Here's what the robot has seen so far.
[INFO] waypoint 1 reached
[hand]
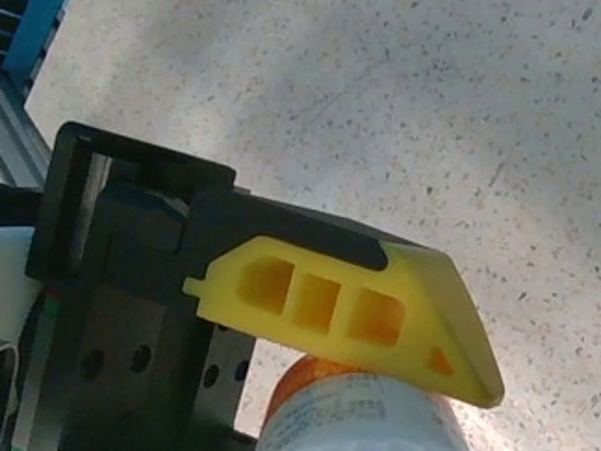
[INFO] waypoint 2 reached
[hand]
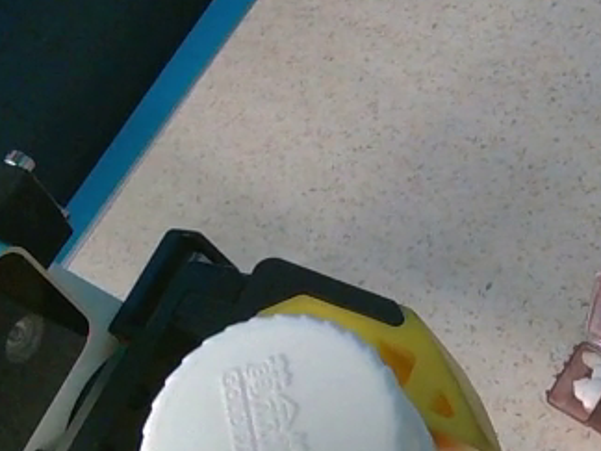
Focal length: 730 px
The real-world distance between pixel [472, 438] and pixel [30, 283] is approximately 0.09 meters.
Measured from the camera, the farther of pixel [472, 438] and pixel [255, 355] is pixel [472, 438].
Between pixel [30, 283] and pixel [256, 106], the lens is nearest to pixel [30, 283].
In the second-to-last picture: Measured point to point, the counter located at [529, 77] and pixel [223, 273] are 0.23 meters apart.
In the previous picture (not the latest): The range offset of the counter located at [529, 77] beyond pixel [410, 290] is 0.19 meters.
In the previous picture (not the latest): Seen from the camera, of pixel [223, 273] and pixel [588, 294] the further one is pixel [588, 294].
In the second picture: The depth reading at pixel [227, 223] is 0.61 meters.
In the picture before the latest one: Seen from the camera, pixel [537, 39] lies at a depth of 0.33 meters.
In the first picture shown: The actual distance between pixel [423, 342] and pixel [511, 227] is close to 0.20 meters.
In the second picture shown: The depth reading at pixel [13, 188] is 0.15 meters.
